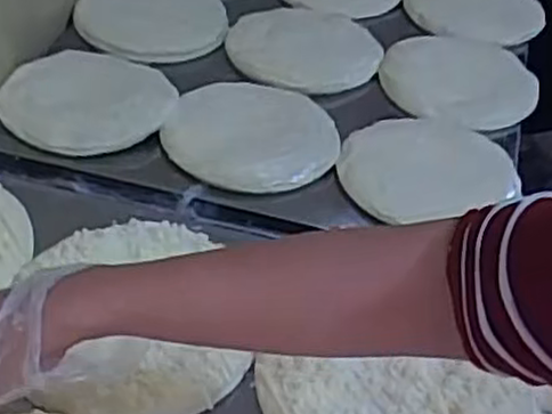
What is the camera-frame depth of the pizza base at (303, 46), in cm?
109.6
